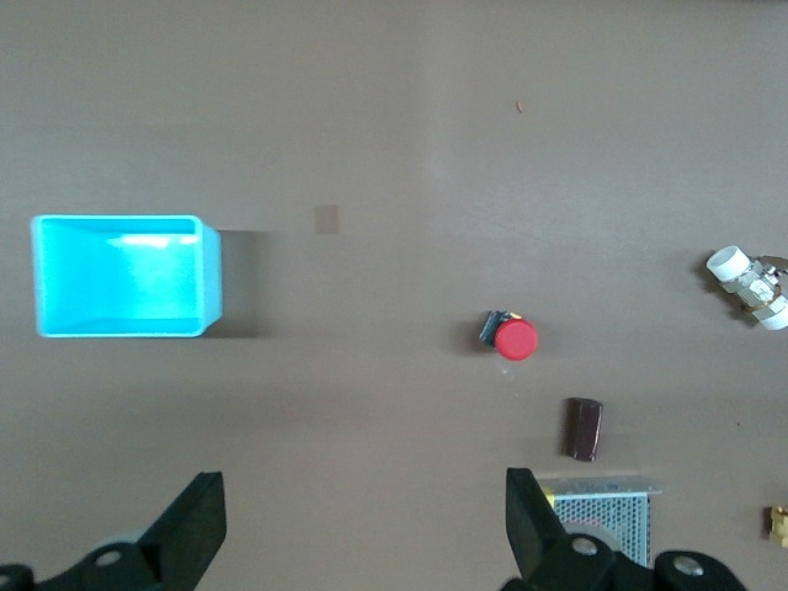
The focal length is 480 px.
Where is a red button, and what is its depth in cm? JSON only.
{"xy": [515, 335], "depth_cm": 42.9}
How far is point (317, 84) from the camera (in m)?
0.481
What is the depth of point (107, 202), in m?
0.483
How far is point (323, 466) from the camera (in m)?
0.508
